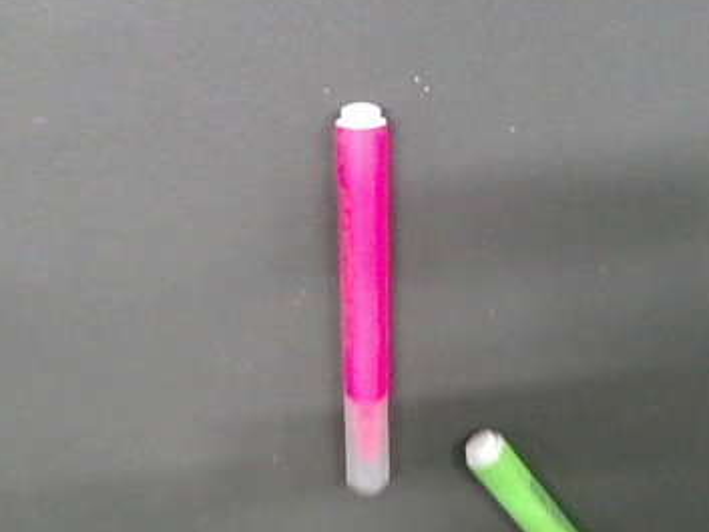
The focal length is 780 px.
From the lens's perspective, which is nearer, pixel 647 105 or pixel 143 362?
pixel 647 105

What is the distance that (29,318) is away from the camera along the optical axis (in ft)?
0.87

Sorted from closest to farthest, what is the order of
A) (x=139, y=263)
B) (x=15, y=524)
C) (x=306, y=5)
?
(x=306, y=5) < (x=139, y=263) < (x=15, y=524)

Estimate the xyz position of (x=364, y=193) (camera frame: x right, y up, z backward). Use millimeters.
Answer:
(3, 22, -244)

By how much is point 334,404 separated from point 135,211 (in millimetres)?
94

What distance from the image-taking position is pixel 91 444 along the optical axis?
0.914ft

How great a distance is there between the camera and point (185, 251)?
0.847 ft

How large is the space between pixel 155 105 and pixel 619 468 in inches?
8.12

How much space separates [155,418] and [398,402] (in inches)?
3.41

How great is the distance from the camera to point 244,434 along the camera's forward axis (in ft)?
0.91

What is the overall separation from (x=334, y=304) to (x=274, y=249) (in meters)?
0.03

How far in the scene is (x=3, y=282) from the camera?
26.1 centimetres

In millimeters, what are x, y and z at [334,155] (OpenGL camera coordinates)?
(-6, 35, -250)

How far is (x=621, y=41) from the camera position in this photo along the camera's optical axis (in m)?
0.24

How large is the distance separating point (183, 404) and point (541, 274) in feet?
0.43

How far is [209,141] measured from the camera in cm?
24.8

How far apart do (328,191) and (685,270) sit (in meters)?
0.12

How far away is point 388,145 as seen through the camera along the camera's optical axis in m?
0.25

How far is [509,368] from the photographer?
0.27 meters

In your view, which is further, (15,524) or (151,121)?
(15,524)

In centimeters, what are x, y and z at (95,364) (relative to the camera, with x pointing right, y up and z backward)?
(-8.9, -3.4, -26.9)

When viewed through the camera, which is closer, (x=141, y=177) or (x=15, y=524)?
(x=141, y=177)

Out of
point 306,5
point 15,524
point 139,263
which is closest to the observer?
point 306,5
